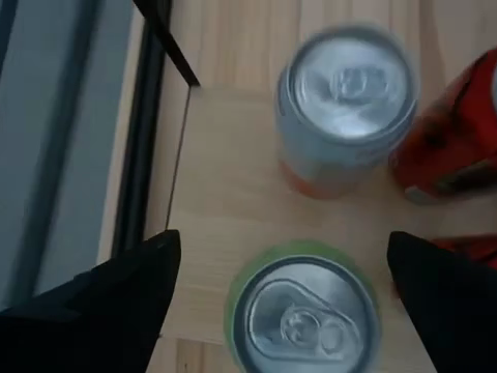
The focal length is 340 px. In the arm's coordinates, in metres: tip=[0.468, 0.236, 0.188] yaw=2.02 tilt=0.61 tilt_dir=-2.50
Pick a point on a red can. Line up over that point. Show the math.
Red can: pixel (496, 139)
Spot straight below the gripper: (291, 251)
Gap right in the image ≈ 0.088 m
Gap up in the image ≈ 0.047 m
Image right, in the arm's axes = (cos(yaw), sin(yaw)) = (cos(2.02), sin(2.02)) = (-0.434, 0.901)
Image up, in the arm's axes = (-sin(yaw), cos(yaw)) = (-0.901, -0.434)
Move = gap right × image right + gap up × image up = 0.088 × (-0.434, 0.901) + 0.047 × (-0.901, -0.434) = (-0.081, 0.059) m
Target = tip + move = (0.468, 0.236) + (-0.081, 0.059) = (0.387, 0.295) m
Distance to move = √((-0.081)² + 0.059²) = 0.100 m
Already lined up (within 0.02 m)? 0.100 ≥ 0.02, so no
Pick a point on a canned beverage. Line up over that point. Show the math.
Canned beverage: pixel (346, 92)
Spot straight below the gripper: (291, 251)
Gap right in the image ≈ 0.025 m
Gap up in the image ≈ 0.066 m
Image right, in the arm's axes = (cos(yaw), sin(yaw)) = (cos(2.02), sin(2.02)) = (-0.434, 0.901)
Image up, in the arm's axes = (-sin(yaw), cos(yaw)) = (-0.901, -0.434)
Move = gap right × image right + gap up × image up = 0.025 × (-0.434, 0.901) + 0.066 × (-0.901, -0.434) = (-0.070, -0.006) m
Target = tip + move = (0.468, 0.236) + (-0.070, -0.006) = (0.398, 0.230) m
Distance to move = √((-0.070)² + (-0.006)²) = 0.070 m
Already lined up (within 0.02 m)? 0.070 ≥ 0.02, so no
